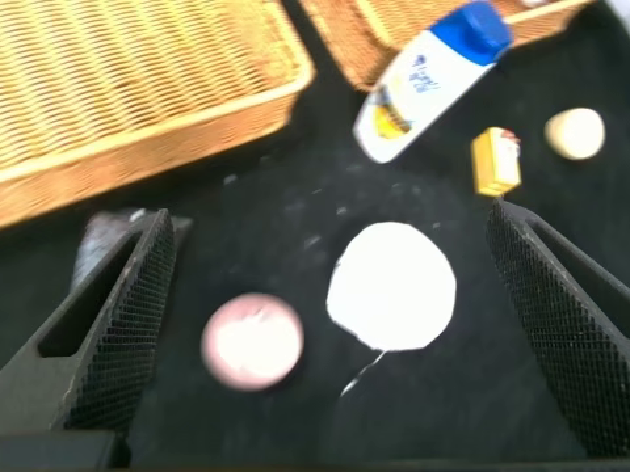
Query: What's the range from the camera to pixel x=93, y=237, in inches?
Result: 11.7 in
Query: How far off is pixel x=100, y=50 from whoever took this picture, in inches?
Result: 13.9 in
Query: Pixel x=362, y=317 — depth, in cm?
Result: 33.4 cm
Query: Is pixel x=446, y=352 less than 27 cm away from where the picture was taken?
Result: no
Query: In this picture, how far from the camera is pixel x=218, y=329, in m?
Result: 0.286 m
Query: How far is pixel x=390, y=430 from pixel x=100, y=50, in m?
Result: 0.400 m
